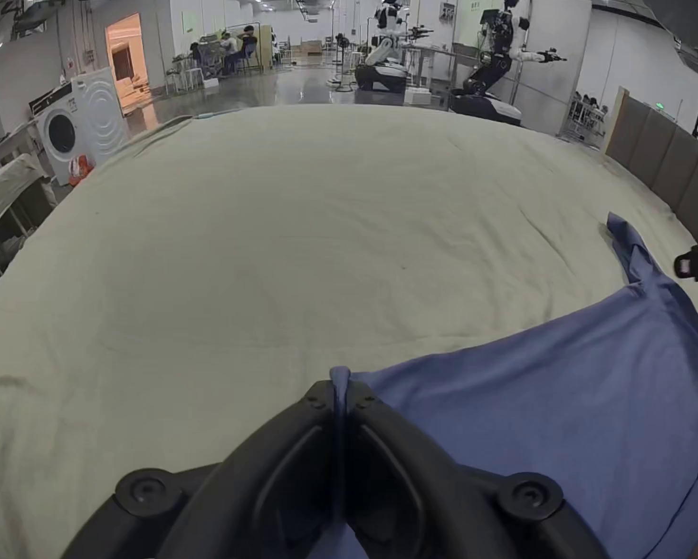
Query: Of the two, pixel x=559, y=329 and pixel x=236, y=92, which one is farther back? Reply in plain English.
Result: Of pixel x=559, y=329 and pixel x=236, y=92, the one with the larger depth is pixel x=236, y=92.
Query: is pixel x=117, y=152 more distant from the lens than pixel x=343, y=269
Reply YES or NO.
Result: YES
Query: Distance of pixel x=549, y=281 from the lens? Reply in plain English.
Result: Pixel x=549, y=281 has a depth from the camera of 0.241 metres.
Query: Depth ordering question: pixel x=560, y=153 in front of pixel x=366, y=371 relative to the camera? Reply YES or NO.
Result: NO
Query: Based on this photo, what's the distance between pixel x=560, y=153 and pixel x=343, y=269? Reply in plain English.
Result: The distance of pixel x=560, y=153 from pixel x=343, y=269 is about 0.879 metres.
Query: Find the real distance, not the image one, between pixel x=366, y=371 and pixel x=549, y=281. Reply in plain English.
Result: The straight-line distance between pixel x=366, y=371 and pixel x=549, y=281 is 0.223 metres.
